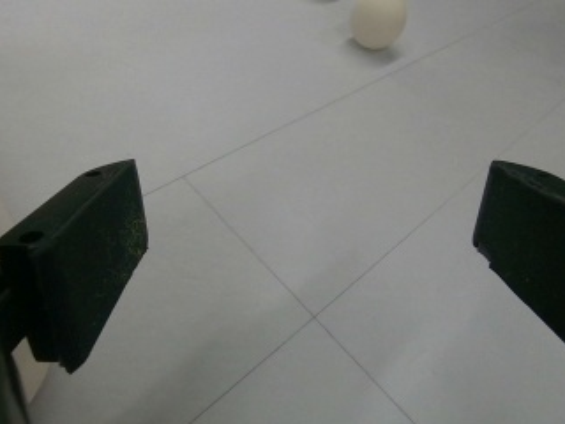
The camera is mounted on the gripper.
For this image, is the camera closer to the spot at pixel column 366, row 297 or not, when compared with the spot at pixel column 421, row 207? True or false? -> True
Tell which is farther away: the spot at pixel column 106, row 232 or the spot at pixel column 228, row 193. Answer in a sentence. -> Ranking the spot at pixel column 106, row 232 and the spot at pixel column 228, row 193 by depth, the farther comes out as the spot at pixel column 228, row 193.
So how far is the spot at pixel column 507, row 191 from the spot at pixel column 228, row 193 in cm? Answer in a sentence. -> The distance from the spot at pixel column 507, row 191 to the spot at pixel column 228, row 193 is 12.6 centimeters.
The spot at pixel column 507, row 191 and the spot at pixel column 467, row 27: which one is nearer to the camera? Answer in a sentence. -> Measured from the camera, the closer of the spot at pixel column 507, row 191 and the spot at pixel column 467, row 27 is the spot at pixel column 507, row 191.
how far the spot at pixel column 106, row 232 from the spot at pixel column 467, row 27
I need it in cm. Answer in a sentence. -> The distance separating the spot at pixel column 106, row 232 and the spot at pixel column 467, row 27 is roughly 35.6 centimeters.
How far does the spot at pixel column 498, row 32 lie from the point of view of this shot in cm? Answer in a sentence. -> The range from the camera to the spot at pixel column 498, row 32 is 32.8 centimeters.
